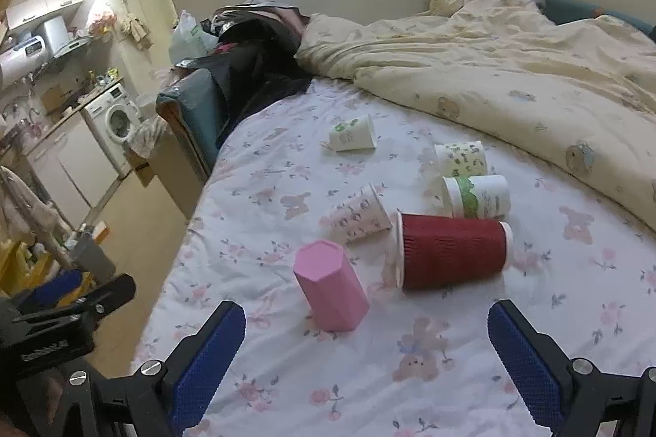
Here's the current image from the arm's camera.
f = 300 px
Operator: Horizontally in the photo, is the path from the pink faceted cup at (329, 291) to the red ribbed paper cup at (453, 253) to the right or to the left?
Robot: right
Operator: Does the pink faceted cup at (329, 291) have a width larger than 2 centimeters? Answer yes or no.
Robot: yes
